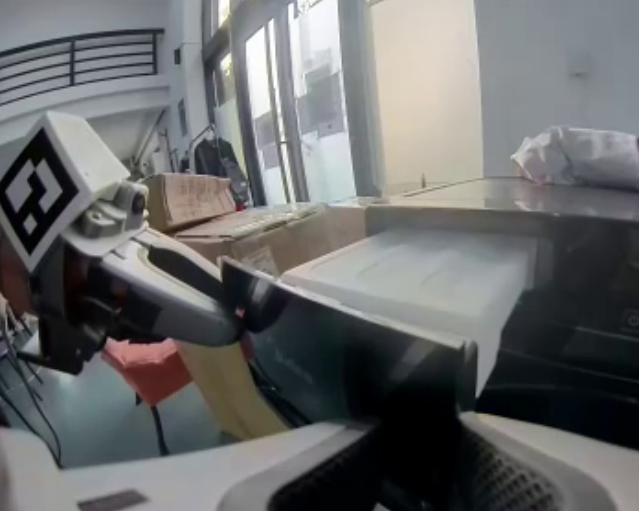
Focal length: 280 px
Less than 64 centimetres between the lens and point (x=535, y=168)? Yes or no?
yes
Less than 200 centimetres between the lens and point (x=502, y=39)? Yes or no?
yes
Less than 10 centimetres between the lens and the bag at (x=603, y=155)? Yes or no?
no
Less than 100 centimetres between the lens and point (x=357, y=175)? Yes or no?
no
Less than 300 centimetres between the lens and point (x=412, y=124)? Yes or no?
yes
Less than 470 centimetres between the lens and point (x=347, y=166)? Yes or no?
yes
